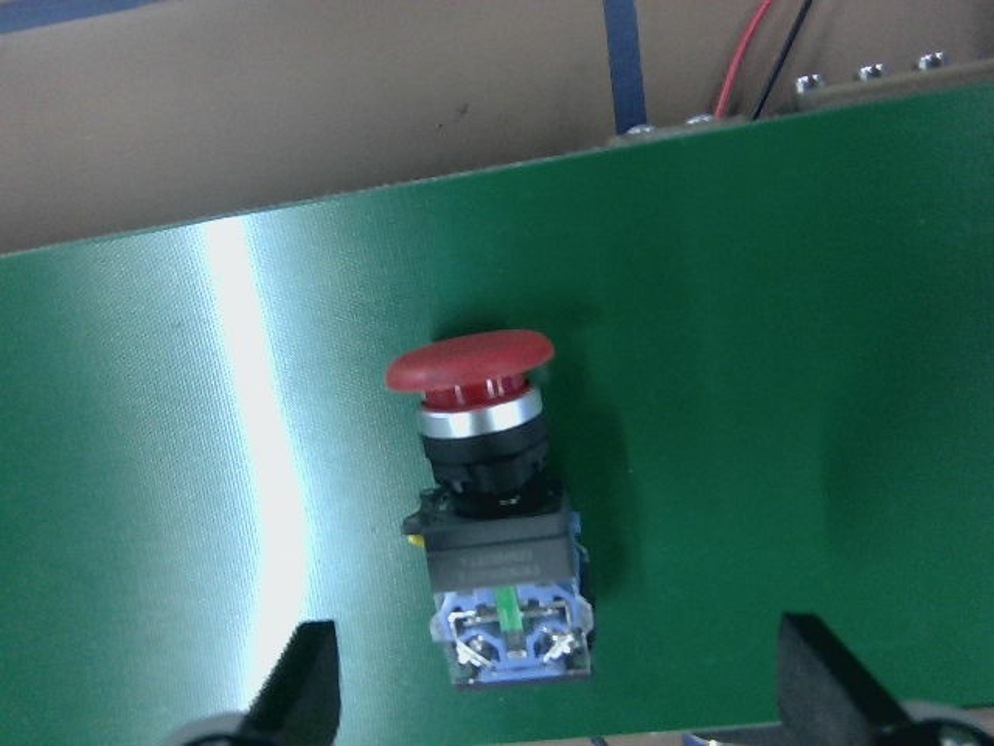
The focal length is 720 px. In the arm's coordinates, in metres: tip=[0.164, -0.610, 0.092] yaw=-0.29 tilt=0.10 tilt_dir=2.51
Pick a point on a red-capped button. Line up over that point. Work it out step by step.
Red-capped button: pixel (490, 522)
Where the gripper would land: (554, 616)
Gap right in the image ≈ -0.014 m
Gap up in the image ≈ 0.024 m
Image right, in the arm's axes = (cos(yaw), sin(yaw)) = (cos(-0.29), sin(-0.29)) = (0.958, -0.286)
Image up, in the arm's axes = (-sin(yaw), cos(yaw)) = (0.286, 0.958)
Move = gap right × image right + gap up × image up = -0.014 × (0.958, -0.286) + 0.024 × (0.286, 0.958) = (-0.007, 0.027) m
Goal = tip + move = (0.164, -0.610) + (-0.007, 0.027) = (0.157, -0.583) m
Distance to move = √((-0.007)² + 0.027²) = 0.028 m
Lined up to begin with (within 0.02 m)? 0.028 ≥ 0.02, so no
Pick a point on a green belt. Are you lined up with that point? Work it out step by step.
Green belt: pixel (777, 310)
Where the gripper would land: (554, 616)
Gap right in the image ≈ 0.057 m
Gap up in the image ≈ 0.070 m
Image right, in the arm's axes = (cos(yaw), sin(yaw)) = (cos(-0.29), sin(-0.29)) = (0.958, -0.286)
Image up, in the arm's axes = (-sin(yaw), cos(yaw)) = (0.286, 0.958)
Move = gap right × image right + gap up × image up = 0.057 × (0.958, -0.286) + 0.070 × (0.286, 0.958) = (0.075, 0.051) m
Goal = tip + move = (0.164, -0.610) + (0.075, 0.051) = (0.239, -0.559) m
Distance to move = √(0.075² + 0.051²) = 0.091 m
Lined up (within 0.02 m)? 0.091 ≥ 0.02, so no
